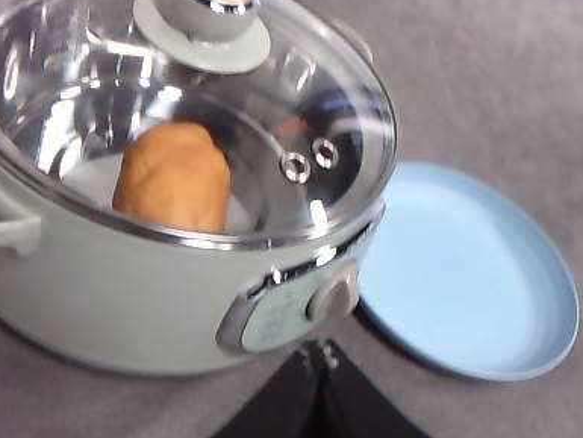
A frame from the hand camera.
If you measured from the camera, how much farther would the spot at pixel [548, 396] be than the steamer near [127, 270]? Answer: about 17.4 centimeters
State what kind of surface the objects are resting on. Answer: A plain grey surface
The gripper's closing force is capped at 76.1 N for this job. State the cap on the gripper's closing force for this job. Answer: The closing force is capped at 76.1 N.
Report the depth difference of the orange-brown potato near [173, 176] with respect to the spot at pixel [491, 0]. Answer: about -53.1 centimeters
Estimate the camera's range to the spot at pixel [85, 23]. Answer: about 40.0 centimeters
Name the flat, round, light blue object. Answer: A plate
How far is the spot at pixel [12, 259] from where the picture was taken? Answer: about 32.5 centimeters
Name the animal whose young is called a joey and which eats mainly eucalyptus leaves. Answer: The koala
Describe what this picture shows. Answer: A pale electric cooking pot with a clear lid holds a lumpy orange-brown item, next to a light blue plate on a grey surface, with a dark gripper at the bottom edge.
